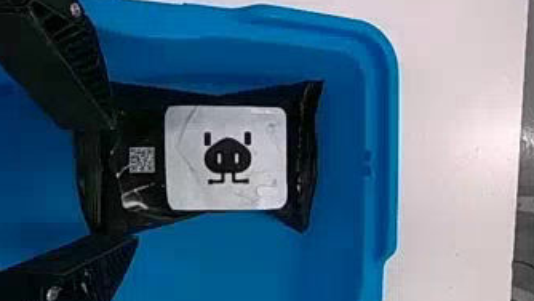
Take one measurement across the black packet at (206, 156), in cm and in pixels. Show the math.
Real size ≈ 13.7 cm
Edge pixels: (75, 158), (315, 156)
Size in pixels = √((315 − 75)² + (158 − 156)²) = 240 px
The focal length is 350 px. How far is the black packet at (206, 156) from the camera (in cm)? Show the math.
Depth = focal length × real size ÷ size in pixels = 350 × 13.7 ÷ 240 = 20.0 cm
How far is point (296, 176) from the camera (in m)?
0.203
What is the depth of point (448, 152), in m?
0.282
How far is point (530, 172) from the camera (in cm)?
138.7
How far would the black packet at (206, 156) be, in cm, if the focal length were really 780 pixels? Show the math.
Depth = focal length × real size ÷ size in pixels = 780 × 13.7 ÷ 240 = 44.5 cm
